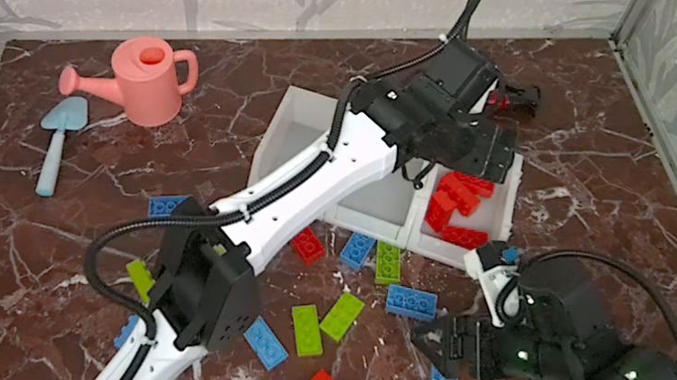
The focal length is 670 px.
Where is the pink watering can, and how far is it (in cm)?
(151, 79), 102.6 cm
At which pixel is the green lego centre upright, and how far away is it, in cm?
(306, 330), 88.5 cm
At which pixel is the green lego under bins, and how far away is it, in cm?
(388, 254), 93.9 cm
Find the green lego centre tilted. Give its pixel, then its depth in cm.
(339, 316), 89.1 cm
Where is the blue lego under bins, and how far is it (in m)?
(355, 251), 0.942 m
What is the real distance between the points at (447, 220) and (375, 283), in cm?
14.4
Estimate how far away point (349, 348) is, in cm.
87.3
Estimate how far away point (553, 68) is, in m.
1.190
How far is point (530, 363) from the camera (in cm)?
69.2
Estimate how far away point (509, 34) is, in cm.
127.1
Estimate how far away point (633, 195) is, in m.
1.024
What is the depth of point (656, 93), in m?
1.196
